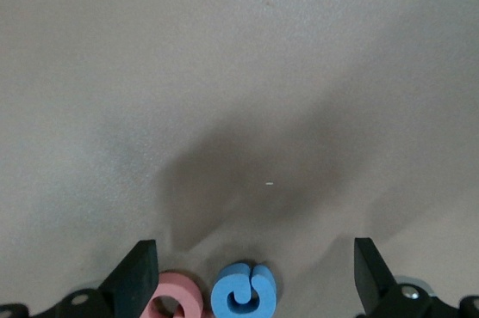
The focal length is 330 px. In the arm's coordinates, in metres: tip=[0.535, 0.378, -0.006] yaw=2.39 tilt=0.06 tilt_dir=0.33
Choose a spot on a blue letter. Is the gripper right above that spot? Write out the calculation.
Blue letter: pixel (242, 296)
Going straight down, the gripper lands at: (255, 244)
Gap right in the image ≈ -0.006 m
Gap up in the image ≈ -0.024 m
Image right, in the arm's axes = (cos(yaw), sin(yaw)) = (cos(2.39), sin(2.39)) = (-0.731, 0.683)
Image up, in the arm's axes = (-sin(yaw), cos(yaw)) = (-0.683, -0.731)
Move = gap right · image right + gap up · image up = -0.006 · (-0.731, 0.683) + (-0.024) · (-0.683, -0.731) = (0.021, 0.013) m
New position = tip + move = (0.535, 0.378) + (0.021, 0.013) = (0.556, 0.391) m
Length of the move = √(0.021² + 0.013²) = 0.025 m
Lined up (within 0.02 m)? 0.025 ≥ 0.02, so no
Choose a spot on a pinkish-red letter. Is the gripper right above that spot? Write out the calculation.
Pinkish-red letter: pixel (179, 307)
Going straight down, the gripper lands at: (255, 244)
Gap right in the image ≈ -0.039 m
Gap up in the image ≈ -0.032 m
Image right, in the arm's axes = (cos(yaw), sin(yaw)) = (cos(2.39), sin(2.39)) = (-0.731, 0.683)
Image up, in the arm's axes = (-sin(yaw), cos(yaw)) = (-0.683, -0.731)
Move = gap right · image right + gap up · image up = -0.039 · (-0.731, 0.683) + (-0.032) · (-0.683, -0.731) = (0.050, -0.003) m
New position = tip + move = (0.535, 0.378) + (0.050, -0.003) = (0.585, 0.375) m
Length of the move = √(0.050² + (-0.003)²) = 0.050 m
Lined up (within 0.02 m)? 0.050 ≥ 0.02, so no
